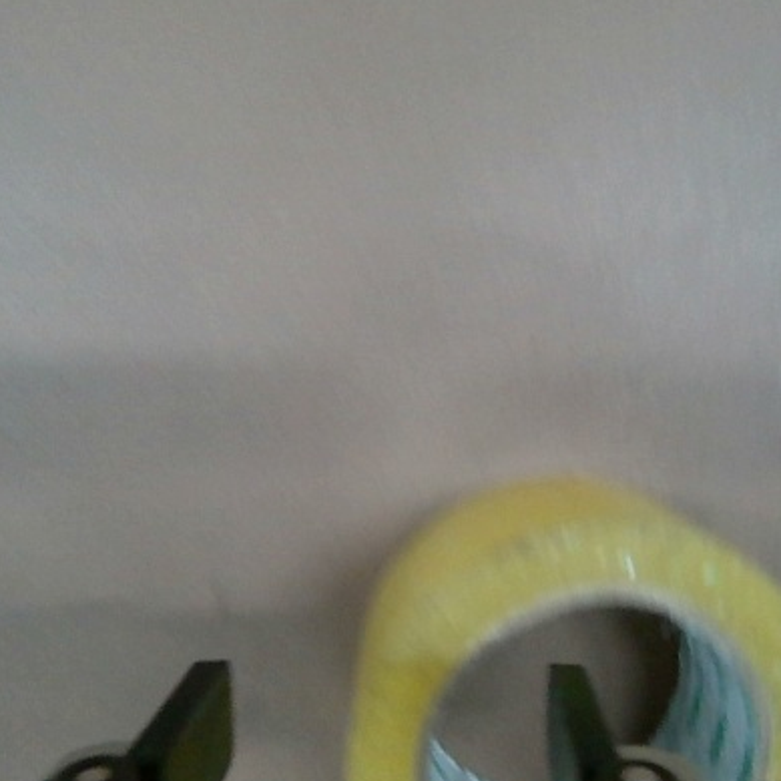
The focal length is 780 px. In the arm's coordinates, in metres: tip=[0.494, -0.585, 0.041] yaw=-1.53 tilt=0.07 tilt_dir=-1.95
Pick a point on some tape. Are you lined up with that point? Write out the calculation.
Tape: at (525, 555)
Where the gripper would land: (387, 728)
Gap right in the picture ~ 0.030 m
Gap up in the picture ~ 0.037 m
Picture right, in the arm's axes = (cos(yaw), sin(yaw)) = (cos(-1.53), sin(-1.53)) = (0.041, -0.999)
Picture up, in the arm's axes = (-sin(yaw), cos(yaw)) = (0.999, 0.041)
Move = gap right * picture right + gap up * picture up = 0.030 * (0.041, -0.999) + 0.037 * (0.999, 0.041) = (0.038, -0.028) m
Goal = tip + move = (0.494, -0.585) + (0.038, -0.028) = (0.532, -0.613) m
Length of the move = sqrt(0.038**2 + (-0.028)**2) = 0.047 m
Lined up (within 0.02 m)? 0.047 >= 0.02, so no
